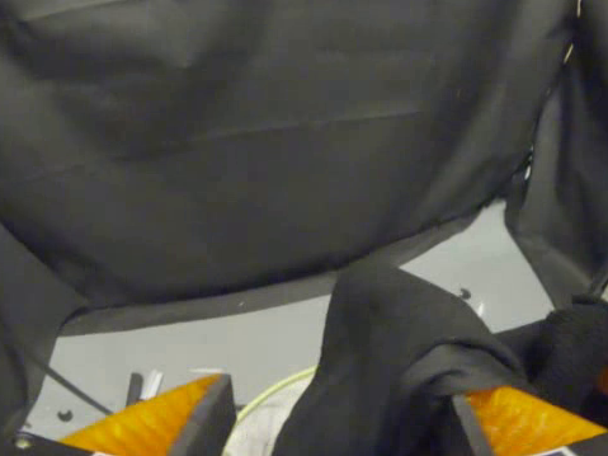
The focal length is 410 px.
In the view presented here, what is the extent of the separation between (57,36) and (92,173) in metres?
0.352

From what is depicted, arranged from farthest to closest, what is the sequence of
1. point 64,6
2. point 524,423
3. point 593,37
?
point 593,37, point 64,6, point 524,423

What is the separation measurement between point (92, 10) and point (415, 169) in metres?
0.858

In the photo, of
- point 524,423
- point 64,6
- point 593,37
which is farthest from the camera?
point 593,37

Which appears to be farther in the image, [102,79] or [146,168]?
[146,168]

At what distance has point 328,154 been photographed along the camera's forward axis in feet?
2.986

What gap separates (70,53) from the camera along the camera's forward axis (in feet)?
1.969

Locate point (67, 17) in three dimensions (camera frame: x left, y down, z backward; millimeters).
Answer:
(437, -408, -547)

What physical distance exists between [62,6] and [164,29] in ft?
0.682

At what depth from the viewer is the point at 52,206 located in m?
0.852

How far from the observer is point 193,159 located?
847 millimetres

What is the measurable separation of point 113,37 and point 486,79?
0.833m

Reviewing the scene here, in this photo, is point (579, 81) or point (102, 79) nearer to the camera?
point (102, 79)

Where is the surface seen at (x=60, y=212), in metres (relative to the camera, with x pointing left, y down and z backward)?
(0.598, -0.023, -0.871)

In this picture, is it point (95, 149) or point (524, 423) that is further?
point (95, 149)

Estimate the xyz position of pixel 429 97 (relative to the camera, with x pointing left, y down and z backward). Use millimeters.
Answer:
(-287, -334, -848)

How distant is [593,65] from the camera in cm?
78.4

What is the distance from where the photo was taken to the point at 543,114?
3.143 feet

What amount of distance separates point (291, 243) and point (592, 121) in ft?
3.071

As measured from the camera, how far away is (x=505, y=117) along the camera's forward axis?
3.069 feet

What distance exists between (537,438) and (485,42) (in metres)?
0.937

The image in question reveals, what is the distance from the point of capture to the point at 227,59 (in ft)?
2.273

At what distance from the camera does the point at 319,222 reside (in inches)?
42.31
